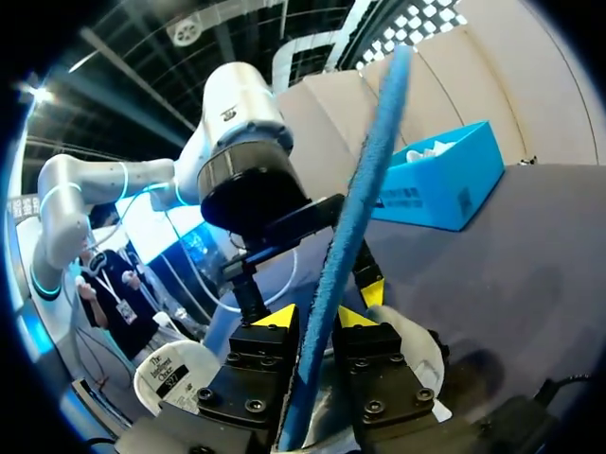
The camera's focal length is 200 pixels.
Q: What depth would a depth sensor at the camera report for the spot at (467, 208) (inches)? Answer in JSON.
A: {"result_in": 11.4}
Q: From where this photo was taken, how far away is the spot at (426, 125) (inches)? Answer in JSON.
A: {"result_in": 66.4}
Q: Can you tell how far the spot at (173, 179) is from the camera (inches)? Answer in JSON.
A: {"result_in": 17.5}
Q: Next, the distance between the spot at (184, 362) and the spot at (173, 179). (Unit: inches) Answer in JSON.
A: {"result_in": 20.5}
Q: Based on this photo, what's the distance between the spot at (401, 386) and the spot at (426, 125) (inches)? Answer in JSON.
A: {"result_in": 92.4}
